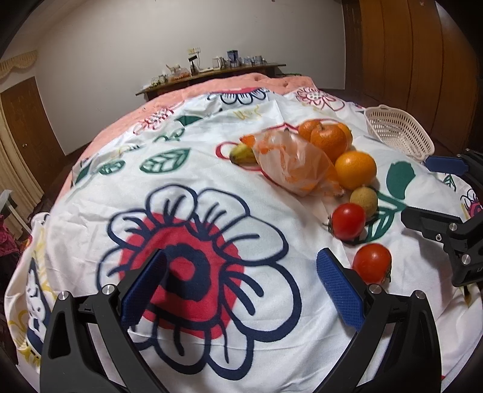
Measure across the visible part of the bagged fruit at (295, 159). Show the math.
Physical span ≈ 4.1 cm
Edge pixels: (279, 185), (307, 141)
Span in the image = sqrt((307 - 279)^2 + (185 - 141)^2) = 52 px
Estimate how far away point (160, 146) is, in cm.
21.8
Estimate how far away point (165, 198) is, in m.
0.150
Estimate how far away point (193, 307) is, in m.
0.099
